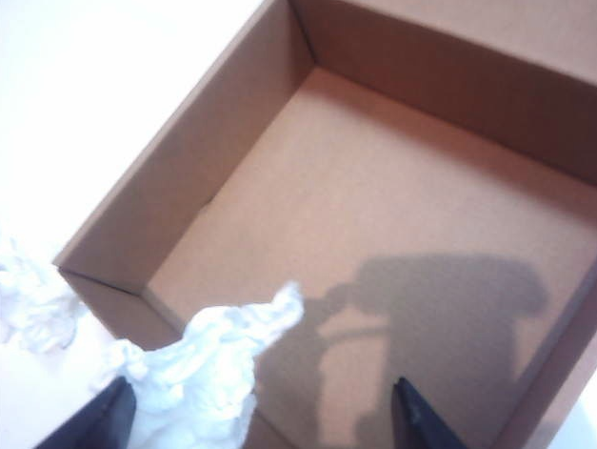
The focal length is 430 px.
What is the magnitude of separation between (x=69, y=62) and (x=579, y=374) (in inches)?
15.82

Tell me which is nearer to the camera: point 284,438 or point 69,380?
point 284,438

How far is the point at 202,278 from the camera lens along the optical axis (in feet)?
0.823

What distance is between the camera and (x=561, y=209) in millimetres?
199

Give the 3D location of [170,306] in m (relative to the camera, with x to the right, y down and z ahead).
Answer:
(-0.074, 0.047, 0.251)

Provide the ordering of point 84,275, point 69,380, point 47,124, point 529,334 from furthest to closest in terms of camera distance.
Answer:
point 47,124 → point 69,380 → point 84,275 → point 529,334

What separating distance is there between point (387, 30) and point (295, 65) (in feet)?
0.242

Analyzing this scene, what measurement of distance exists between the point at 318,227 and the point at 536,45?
0.423ft

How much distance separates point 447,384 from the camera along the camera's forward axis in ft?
0.626

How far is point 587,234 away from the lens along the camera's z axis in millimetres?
192

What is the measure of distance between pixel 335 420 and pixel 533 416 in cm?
8.9

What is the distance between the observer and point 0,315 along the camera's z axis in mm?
295

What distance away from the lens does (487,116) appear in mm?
208

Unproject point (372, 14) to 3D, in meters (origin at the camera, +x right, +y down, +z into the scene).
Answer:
(0.035, -0.098, 0.203)

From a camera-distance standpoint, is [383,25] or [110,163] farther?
[110,163]

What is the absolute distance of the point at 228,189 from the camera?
0.267 metres

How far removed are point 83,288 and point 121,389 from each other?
0.132 metres

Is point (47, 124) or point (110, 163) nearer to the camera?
point (110, 163)

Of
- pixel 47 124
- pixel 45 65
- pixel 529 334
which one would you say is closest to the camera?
pixel 529 334

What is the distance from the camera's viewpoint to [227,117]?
0.243 metres

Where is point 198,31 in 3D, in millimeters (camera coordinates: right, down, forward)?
(-74, -143, 324)

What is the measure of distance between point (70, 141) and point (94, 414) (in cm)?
29.4

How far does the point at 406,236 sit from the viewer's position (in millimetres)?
219
